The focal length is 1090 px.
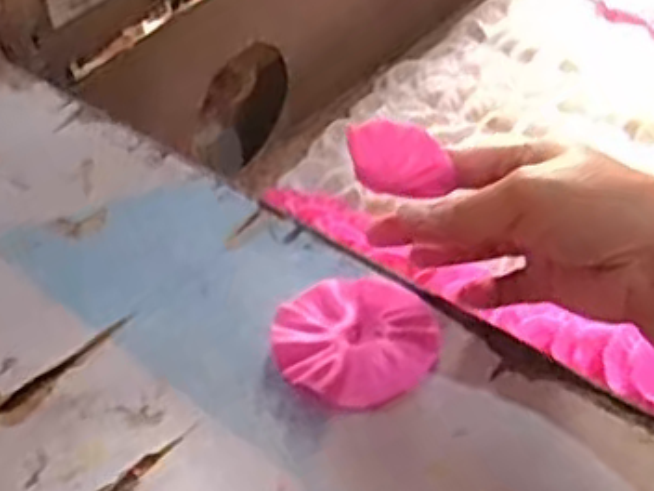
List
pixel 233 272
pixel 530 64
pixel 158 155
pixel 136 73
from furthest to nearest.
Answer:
pixel 530 64, pixel 136 73, pixel 158 155, pixel 233 272

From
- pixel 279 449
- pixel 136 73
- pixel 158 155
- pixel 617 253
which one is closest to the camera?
pixel 617 253

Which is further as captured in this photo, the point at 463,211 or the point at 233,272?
the point at 233,272

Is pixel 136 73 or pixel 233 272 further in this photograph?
pixel 136 73

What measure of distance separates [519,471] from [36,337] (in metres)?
0.230

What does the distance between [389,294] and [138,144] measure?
0.181 metres

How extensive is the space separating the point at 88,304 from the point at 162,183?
0.087 m

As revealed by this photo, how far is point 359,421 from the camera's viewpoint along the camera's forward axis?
1.536 ft

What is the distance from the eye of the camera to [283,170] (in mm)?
944

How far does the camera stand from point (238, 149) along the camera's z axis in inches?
39.87

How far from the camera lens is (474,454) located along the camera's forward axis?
45.9 cm

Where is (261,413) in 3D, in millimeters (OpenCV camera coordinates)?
(-29, 74, 477)

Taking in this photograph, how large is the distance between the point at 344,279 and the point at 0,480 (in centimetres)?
18.3

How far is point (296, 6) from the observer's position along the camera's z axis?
95.0 cm

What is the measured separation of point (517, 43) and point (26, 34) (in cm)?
46.2

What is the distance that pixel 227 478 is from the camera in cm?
45.3

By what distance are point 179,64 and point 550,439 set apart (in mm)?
510

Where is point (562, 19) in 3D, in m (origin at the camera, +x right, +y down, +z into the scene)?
(0.215, -0.207, 1.037)

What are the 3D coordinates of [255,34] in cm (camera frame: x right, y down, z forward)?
(-6.1, -17.7, 92.6)

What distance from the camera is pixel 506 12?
41.74 inches

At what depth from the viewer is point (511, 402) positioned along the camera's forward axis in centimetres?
47.6

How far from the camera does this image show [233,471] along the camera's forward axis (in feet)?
1.495

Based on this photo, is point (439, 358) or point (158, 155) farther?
point (158, 155)
